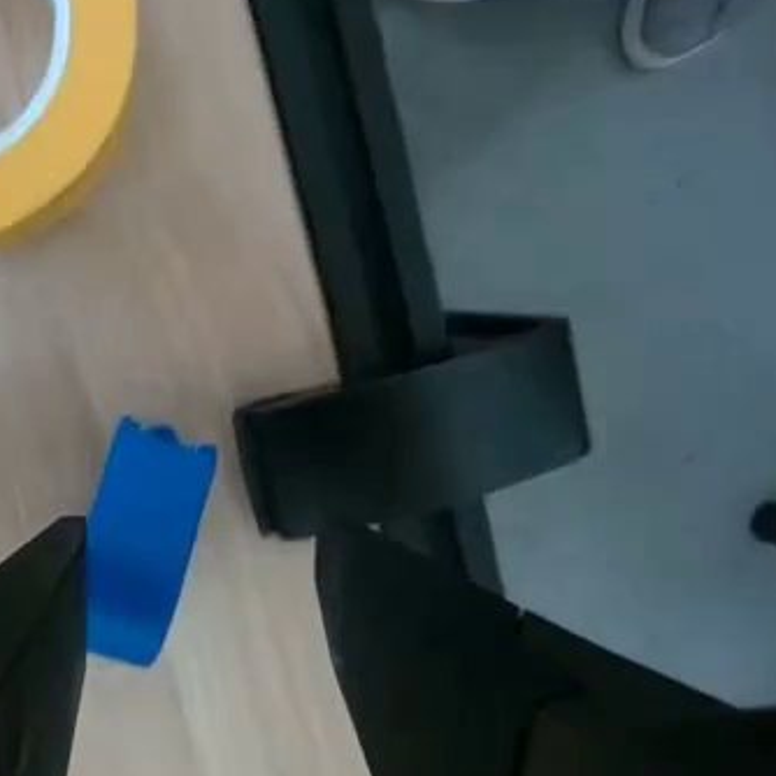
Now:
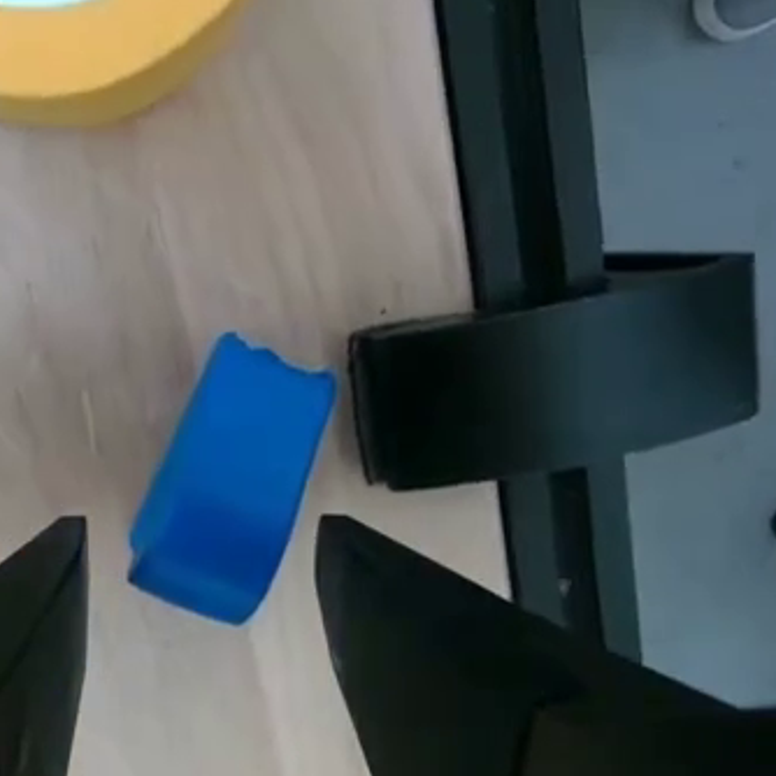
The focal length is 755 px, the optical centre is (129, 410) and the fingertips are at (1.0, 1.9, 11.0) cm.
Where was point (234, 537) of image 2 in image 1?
[142, 591]
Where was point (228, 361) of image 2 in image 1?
[124, 441]
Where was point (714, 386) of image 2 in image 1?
[550, 432]
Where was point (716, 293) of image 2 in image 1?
[541, 353]
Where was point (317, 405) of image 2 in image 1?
[202, 475]
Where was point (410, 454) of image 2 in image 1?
[297, 506]
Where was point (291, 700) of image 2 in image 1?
[215, 730]
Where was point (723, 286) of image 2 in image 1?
[546, 347]
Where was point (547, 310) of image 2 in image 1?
[400, 377]
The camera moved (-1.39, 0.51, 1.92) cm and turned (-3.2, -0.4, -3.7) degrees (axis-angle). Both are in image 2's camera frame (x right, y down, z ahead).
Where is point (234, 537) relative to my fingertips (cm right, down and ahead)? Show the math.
Same point in image 1: (142, 591)
Lens distortion: small
Corrected for the turn = (142, 591) rotated by (3.2, 0.4, 3.7) degrees = (137, 548)
Disparity in x = 137 - 234 = -97 px
Pixels from centre = 137 - 129 = 8 px
Depth = (focal length · move right - pixels from centre · move ahead) / disparity = (755 · (-1.39) - 8 · 1.92) / (-97) = (-1049.45 - 15.36) / (-97) = -1064.81 / (-97) = 11.0 cm
Right of the camera = (x - centre x) · depth / focal length = (234 - 129) · 11.0 / 755 = 1.5 cm
Down from the camera = (y - centre y) · depth / focal length = (537 - 410) · 11.0 / 755 = 1.9 cm
From the fingertips = (right, down, depth) - fingertips = (1.5, 1.9, 11.0) - (1.0, 1.9, 11.0) = (0.5, 0.0, 0.0) cm
Between the fingers? yes
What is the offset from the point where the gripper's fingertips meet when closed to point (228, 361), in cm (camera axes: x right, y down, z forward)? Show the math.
Same point in image 1: (124, 441)
Lens distortion: small
Corrected for the turn = (124, 441) rotated by (3.2, 0.4, 3.7) degrees = (129, 399)
Disparity in x = 129 - 228 = -99 px
Pixels from centre = 129 - 129 = 0 px
Depth = (focal length · move right - pixels from centre · move ahead) / disparity = (755 · (-1.39) - 0 · 1.92) / (-99) = (-1049.45 - 0) / (-99) = -1049.45 / (-99) = 10.6 cm
Right of the camera = (x - centre x) · depth / focal length = (228 - 129) · 10.6 / 755 = 1.4 cm
Down from the camera = (y - centre y) · depth / focal length = (361 - 410) · 10.6 / 755 = -0.7 cm
From the fingertips = (right, down, depth) - fingertips = (1.4, -0.7, 10.6) - (1.0, 1.9, 11.0) = (0.4, -2.6, -0.4) cm
Between the fingers? no
